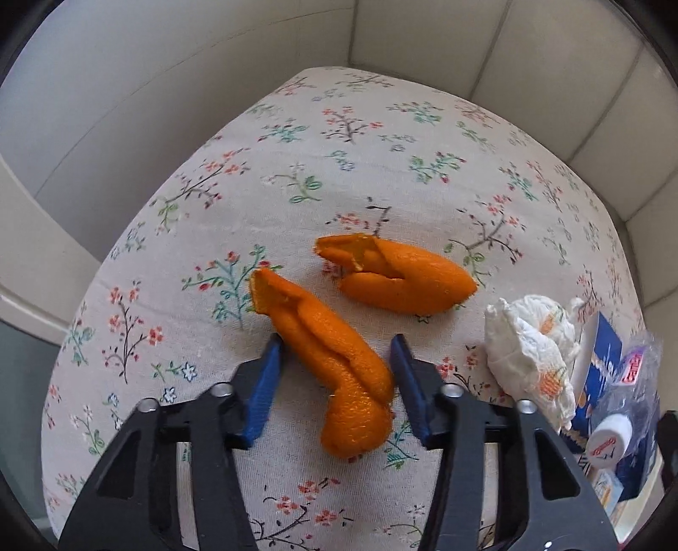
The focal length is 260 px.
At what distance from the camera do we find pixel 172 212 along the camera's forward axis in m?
0.145

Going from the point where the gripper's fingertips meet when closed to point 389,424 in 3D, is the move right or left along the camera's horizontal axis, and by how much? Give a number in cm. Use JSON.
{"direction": "right", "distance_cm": 2.1}

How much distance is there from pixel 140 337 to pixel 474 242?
0.207 m

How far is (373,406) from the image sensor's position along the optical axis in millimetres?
92

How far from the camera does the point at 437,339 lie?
0.421 ft

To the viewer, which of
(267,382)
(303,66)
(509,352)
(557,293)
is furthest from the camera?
(303,66)

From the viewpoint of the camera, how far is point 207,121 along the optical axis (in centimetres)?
30.9

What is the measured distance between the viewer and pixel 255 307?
11.2cm

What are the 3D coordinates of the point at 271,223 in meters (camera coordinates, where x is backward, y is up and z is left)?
(-0.143, 0.031, 0.038)

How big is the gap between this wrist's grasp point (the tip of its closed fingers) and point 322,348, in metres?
0.029

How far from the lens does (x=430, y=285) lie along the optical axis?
0.118 meters

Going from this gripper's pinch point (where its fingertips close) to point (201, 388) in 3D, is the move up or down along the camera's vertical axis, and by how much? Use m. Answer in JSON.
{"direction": "down", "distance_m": 0.020}

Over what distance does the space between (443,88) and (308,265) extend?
0.804m

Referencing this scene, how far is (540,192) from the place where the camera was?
0.175 metres

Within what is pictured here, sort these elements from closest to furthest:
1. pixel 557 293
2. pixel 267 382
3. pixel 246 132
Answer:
pixel 267 382, pixel 557 293, pixel 246 132

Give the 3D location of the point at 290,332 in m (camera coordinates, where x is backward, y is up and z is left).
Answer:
(-0.105, -0.023, 0.020)

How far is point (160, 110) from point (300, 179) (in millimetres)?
257

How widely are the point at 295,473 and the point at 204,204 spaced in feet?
0.528

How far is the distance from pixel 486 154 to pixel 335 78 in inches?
7.11

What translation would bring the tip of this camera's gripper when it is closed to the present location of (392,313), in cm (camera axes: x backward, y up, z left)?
(-0.1, 1.6, -2.8)

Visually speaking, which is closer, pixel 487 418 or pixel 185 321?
pixel 487 418

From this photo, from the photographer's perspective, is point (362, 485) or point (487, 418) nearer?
point (487, 418)

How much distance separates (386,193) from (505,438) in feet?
0.466

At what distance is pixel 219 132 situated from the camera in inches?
7.39

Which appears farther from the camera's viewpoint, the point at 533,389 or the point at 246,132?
the point at 246,132

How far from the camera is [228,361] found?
0.377 ft

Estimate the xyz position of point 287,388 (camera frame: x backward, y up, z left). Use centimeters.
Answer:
(-11.3, -5.2, 2.4)
